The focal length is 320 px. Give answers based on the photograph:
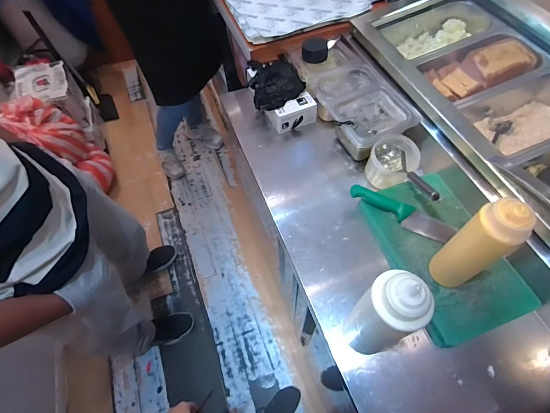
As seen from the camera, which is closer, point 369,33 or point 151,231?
point 369,33

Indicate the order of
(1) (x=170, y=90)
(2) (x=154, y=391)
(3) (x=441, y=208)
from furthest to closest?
1. (1) (x=170, y=90)
2. (2) (x=154, y=391)
3. (3) (x=441, y=208)

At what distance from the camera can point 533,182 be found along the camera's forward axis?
535 mm

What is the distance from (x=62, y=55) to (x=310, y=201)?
1.867m

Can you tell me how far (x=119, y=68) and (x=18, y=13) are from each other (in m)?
0.747

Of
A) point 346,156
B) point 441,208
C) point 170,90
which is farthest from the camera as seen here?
point 170,90

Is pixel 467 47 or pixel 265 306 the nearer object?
pixel 467 47

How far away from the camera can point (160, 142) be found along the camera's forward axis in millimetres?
1681

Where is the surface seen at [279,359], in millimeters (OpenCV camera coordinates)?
(20, 634, 1309)

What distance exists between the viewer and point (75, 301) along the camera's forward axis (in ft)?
1.977

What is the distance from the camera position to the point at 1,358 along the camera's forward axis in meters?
0.987

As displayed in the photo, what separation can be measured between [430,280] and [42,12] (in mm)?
2179

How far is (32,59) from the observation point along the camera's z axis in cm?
172.6

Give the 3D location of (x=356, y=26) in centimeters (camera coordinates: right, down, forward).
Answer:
(21.9, -48.5, 85.2)

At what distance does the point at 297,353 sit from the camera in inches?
51.60

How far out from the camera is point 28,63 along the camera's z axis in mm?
1733

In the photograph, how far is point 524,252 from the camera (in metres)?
0.583

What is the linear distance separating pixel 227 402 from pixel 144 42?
1449 mm

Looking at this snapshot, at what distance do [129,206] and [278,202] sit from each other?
49.95 inches

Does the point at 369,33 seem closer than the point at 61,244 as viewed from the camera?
No

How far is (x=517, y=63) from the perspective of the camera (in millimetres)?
765

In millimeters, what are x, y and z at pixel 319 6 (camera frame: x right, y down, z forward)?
(131, -593, 939)

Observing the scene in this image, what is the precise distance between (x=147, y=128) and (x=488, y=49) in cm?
186.9
